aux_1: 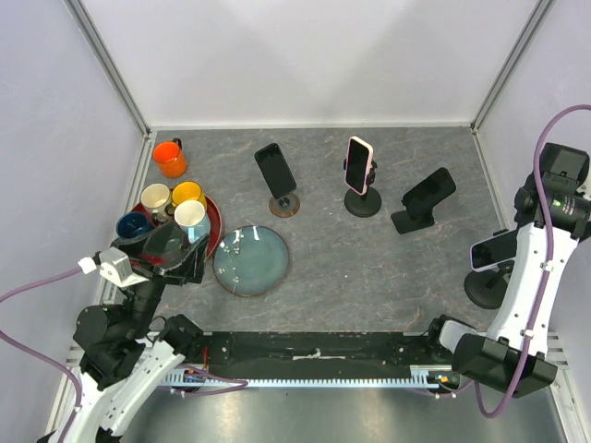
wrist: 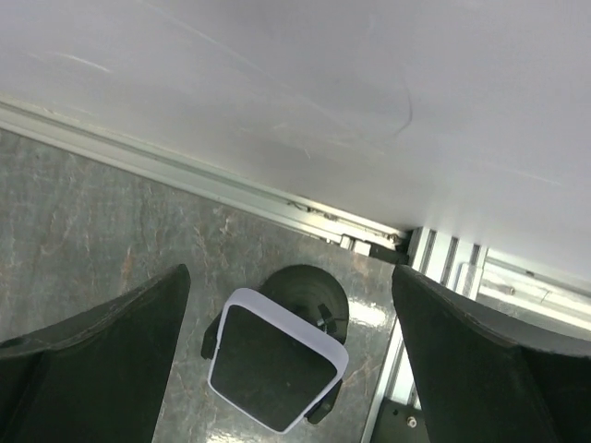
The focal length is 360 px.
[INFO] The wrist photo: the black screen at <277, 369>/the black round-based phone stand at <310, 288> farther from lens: the black round-based phone stand
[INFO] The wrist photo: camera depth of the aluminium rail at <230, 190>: 46.6 centimeters
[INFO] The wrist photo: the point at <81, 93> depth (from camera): 36.9 centimeters
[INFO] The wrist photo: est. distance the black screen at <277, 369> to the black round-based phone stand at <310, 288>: 19.5 centimeters
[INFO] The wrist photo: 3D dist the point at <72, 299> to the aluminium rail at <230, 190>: 22.8 centimeters
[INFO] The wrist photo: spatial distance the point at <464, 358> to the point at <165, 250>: 40.3 centimeters
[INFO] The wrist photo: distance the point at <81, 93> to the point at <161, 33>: 20.4 centimeters
